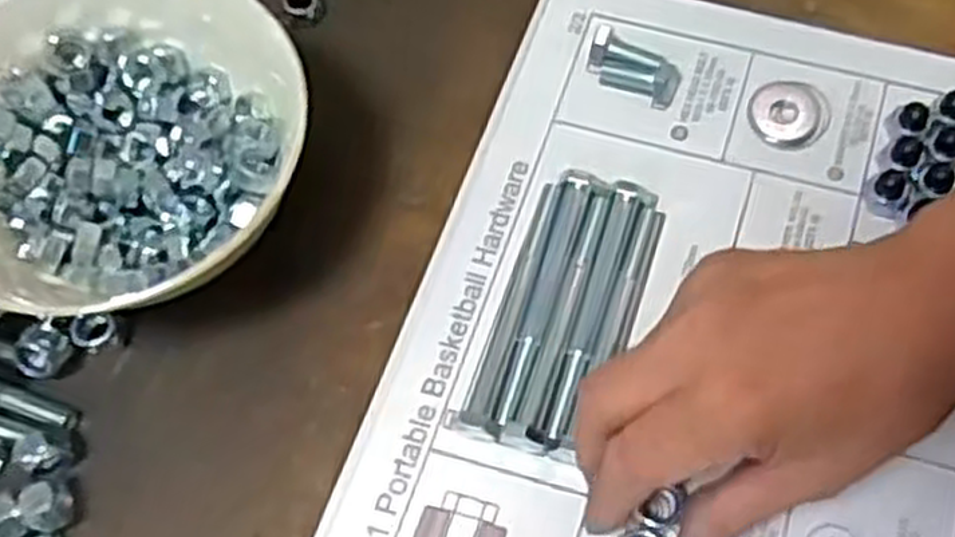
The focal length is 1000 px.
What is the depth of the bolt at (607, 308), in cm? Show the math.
Opposite edges: (646, 192), (555, 450)
Actual size ≈ 10.4 cm
Size in the image = √((646 − 555)² + (450 − 192)²) = 274 px
Depth = focal length × actual size / size in the image = 1000 × 10.4 / 274 = 38.0 cm
